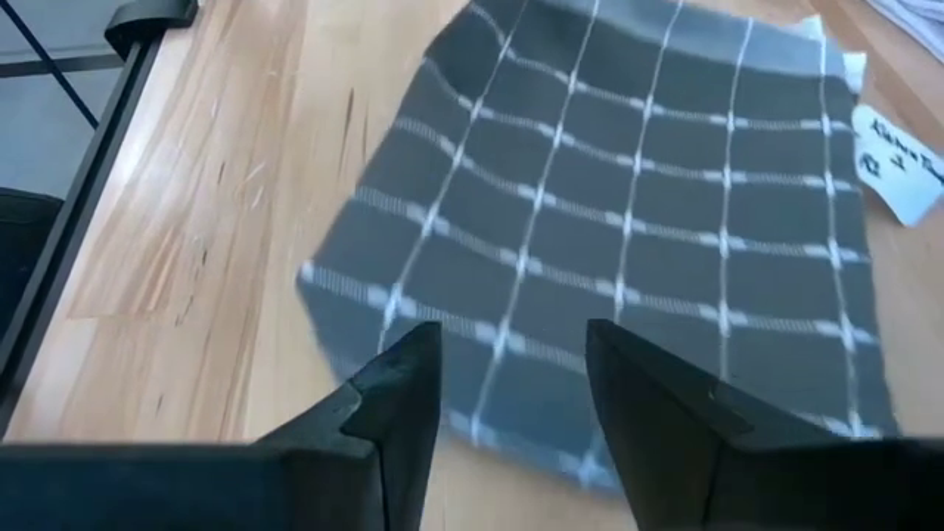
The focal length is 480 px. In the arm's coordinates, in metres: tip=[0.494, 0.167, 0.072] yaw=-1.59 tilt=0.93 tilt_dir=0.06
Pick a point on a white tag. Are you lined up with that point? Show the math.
White tag: pixel (900, 167)
Going straight down, the gripper lands at: (522, 426)
Error right in the picture: about 0.178 m
Error up in the picture: about 0.111 m
Picture right, in the arm's axes = (cos(yaw), sin(yaw)) = (cos(-1.59), sin(-1.59)) = (-0.019, -1.000)
Picture up, in the arm's axes = (-sin(yaw), cos(yaw)) = (1.000, -0.019)
Move = error right * picture right + error up * picture up = 0.178 * (-0.019, -1.000) + 0.111 * (1.000, -0.019) = (0.108, -0.180) m
New position = tip + move = (0.494, 0.167) + (0.108, -0.180) = (0.602, -0.013) m
Distance to move = sqrt(0.108^2 + (-0.180)^2) = 0.210 m
Lined up (within 0.02 m)? 0.210 >= 0.02, so no
